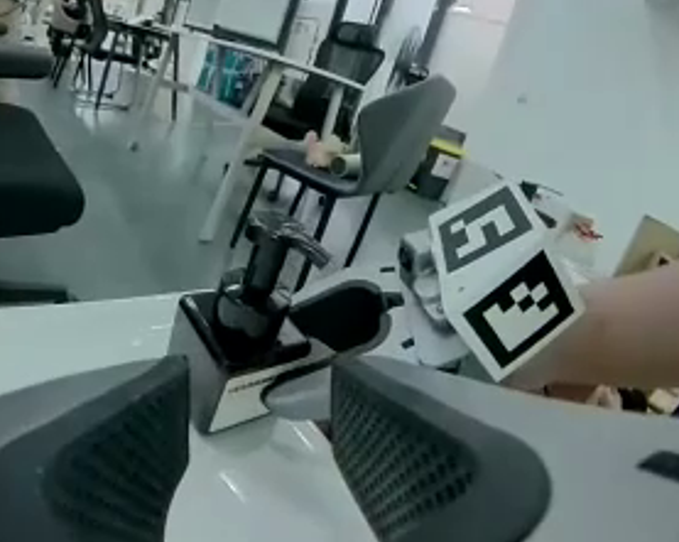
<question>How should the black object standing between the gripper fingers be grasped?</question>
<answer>Gently, by the sides of its base.</answer>
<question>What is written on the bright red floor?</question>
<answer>The floor is grey, not red.</answer>
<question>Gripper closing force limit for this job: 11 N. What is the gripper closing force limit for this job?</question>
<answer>11 N</answer>
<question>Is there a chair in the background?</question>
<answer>Yes, there is a chair behind the table.</answer>
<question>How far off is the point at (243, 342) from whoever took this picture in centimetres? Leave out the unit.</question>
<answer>21.8</answer>
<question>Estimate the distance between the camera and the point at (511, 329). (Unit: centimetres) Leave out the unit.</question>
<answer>20.0</answer>
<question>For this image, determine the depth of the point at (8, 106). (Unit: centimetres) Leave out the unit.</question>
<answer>54.3</answer>
